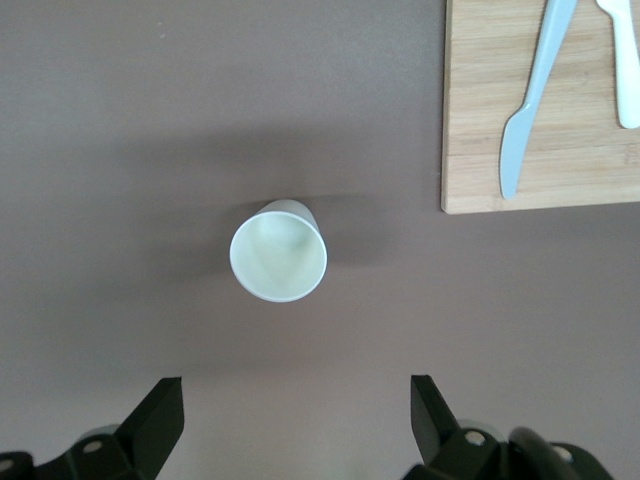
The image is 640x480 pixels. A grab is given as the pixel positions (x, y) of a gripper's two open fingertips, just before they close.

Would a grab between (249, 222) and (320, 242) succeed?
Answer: No

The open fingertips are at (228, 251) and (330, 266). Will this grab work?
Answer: Yes

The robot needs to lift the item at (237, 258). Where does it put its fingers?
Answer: [[232, 227], [331, 253]]

